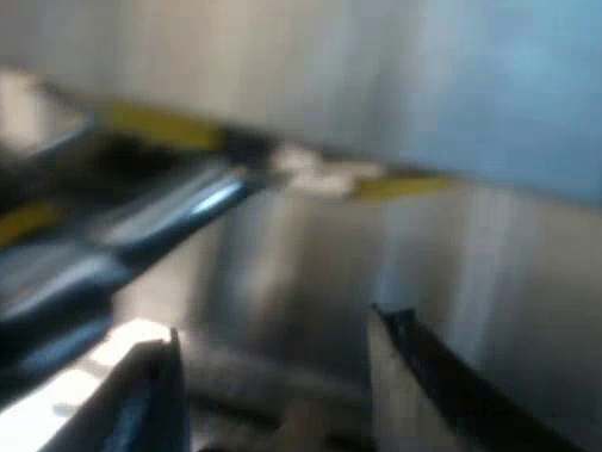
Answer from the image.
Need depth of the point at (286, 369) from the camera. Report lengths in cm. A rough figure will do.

Close to 23 cm.

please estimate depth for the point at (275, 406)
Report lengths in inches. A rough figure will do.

9 in.

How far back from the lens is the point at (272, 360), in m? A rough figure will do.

About 0.23 m.

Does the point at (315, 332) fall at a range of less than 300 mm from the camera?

yep

